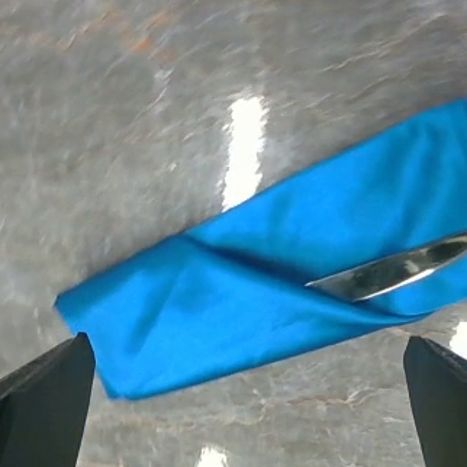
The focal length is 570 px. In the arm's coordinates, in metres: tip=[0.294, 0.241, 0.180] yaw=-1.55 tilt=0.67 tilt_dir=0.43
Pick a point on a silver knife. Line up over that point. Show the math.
Silver knife: pixel (369, 280)
Spot straight below the gripper: (341, 238)
Gap right in the picture ~ 0.016 m
Gap up in the picture ~ -0.019 m
Picture right, in the arm's axes = (cos(yaw), sin(yaw)) = (cos(-1.55), sin(-1.55)) = (0.021, -1.000)
Picture up, in the arm's axes = (-sin(yaw), cos(yaw)) = (1.000, 0.021)
Move = gap right * picture right + gap up * picture up = 0.016 * (0.021, -1.000) + (-0.019) * (1.000, 0.021) = (-0.019, -0.016) m
New position = tip + move = (0.294, 0.241) + (-0.019, -0.016) = (0.275, 0.225) m
Distance to move = sqrt((-0.019)**2 + (-0.016)**2) = 0.025 m
Lined up before moving (within 0.02 m)? 0.025 >= 0.02, so no
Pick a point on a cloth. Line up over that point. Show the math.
Cloth: pixel (211, 302)
Spot straight below the gripper: (341, 238)
Gap right in the picture ~ -0.068 m
Gap up in the picture ~ -0.037 m
Picture right, in the arm's axes = (cos(yaw), sin(yaw)) = (cos(-1.55), sin(-1.55)) = (0.021, -1.000)
Picture up, in the arm's axes = (-sin(yaw), cos(yaw)) = (1.000, 0.021)
Move = gap right * picture right + gap up * picture up = -0.068 * (0.021, -1.000) + (-0.037) * (1.000, 0.021) = (-0.038, 0.067) m
New position = tip + move = (0.294, 0.241) + (-0.038, 0.067) = (0.256, 0.308) m
Distance to move = sqrt((-0.038)**2 + 0.067**2) = 0.077 m
Lined up before moving (within 0.02 m)? 0.077 >= 0.02, so no
